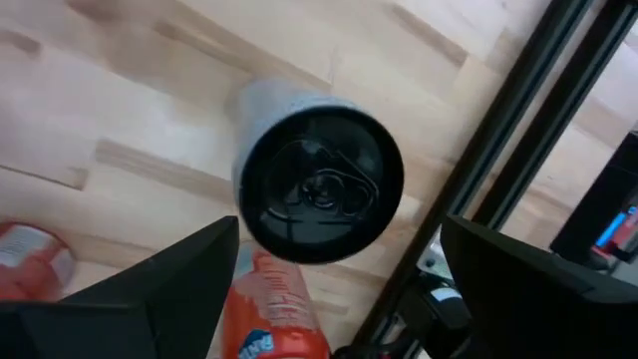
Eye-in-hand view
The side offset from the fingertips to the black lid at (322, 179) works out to 0.009 m to the left.
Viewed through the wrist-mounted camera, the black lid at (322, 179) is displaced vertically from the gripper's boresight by 0.018 m up.
